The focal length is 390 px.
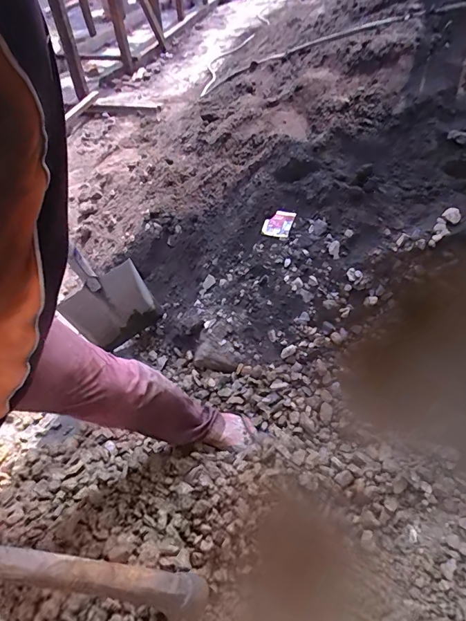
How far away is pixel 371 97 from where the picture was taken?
1.354 m

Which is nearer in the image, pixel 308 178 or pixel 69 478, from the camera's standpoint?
pixel 69 478

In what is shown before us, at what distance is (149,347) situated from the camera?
1.267 meters

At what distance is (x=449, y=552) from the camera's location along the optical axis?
0.780m

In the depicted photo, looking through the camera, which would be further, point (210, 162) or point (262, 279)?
point (210, 162)

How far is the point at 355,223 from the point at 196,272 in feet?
1.691

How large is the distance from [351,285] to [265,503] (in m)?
0.604

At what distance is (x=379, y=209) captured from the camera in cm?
117.2

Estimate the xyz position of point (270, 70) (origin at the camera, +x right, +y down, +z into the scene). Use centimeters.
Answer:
(17.7, -113.0, 184.9)

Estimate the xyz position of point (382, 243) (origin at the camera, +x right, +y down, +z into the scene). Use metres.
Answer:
(0.421, -0.188, 1.106)

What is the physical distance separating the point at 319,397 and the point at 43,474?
2.304ft

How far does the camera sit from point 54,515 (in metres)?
0.798

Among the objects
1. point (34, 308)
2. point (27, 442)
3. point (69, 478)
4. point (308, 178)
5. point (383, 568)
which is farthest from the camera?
point (308, 178)

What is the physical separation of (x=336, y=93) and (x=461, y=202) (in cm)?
68.6

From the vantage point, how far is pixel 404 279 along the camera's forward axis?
106.8 centimetres

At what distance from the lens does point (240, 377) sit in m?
1.090

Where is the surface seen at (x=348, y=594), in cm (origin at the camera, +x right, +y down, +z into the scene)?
(22.3, 54.8, 75.8)

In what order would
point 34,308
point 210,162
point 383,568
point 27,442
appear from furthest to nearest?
point 210,162
point 27,442
point 383,568
point 34,308

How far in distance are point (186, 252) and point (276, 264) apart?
13.05 inches

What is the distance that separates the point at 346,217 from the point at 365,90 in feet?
1.782

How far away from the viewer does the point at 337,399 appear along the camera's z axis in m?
1.017

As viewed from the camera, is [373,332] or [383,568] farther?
[373,332]

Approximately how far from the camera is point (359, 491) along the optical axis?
858mm
